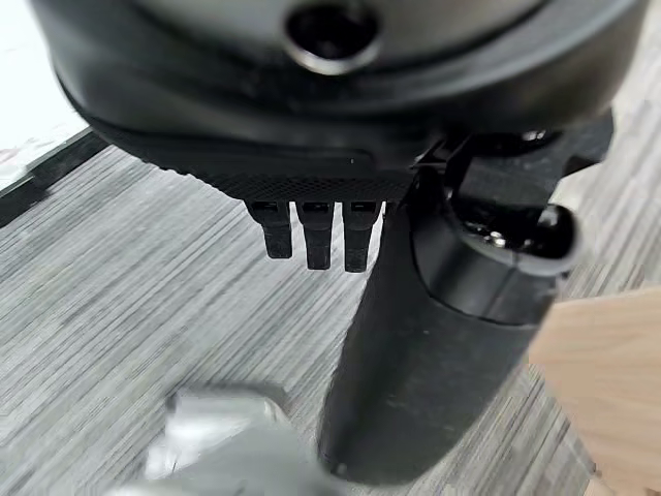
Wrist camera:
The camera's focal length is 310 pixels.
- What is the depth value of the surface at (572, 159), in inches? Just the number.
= 2.2
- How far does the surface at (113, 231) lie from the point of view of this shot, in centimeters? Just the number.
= 53.3
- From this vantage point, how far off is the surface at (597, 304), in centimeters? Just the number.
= 48.2
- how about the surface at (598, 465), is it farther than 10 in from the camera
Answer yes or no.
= Yes.
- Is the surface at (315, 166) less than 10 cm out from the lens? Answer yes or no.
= Yes.
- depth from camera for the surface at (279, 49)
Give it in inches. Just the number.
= 1.7
